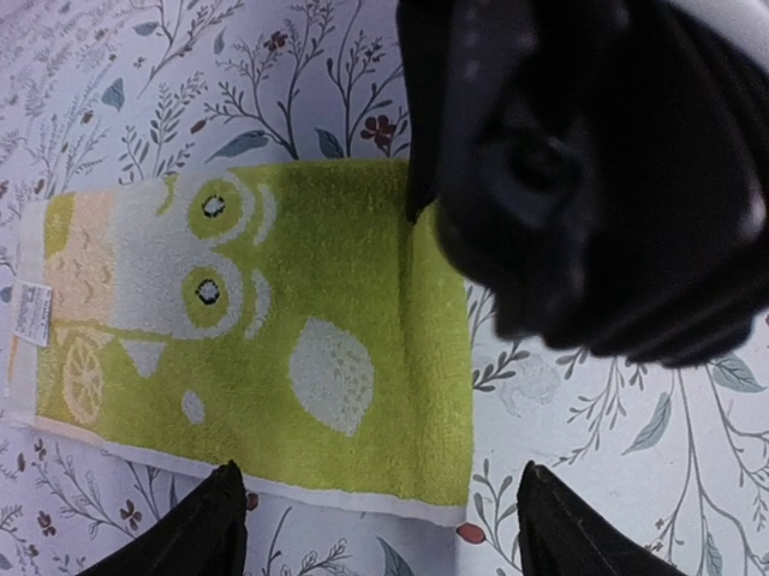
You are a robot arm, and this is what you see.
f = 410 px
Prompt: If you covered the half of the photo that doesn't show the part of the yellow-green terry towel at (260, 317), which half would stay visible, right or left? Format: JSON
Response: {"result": "left"}

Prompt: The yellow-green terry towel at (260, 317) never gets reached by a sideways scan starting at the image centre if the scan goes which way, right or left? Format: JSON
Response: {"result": "right"}

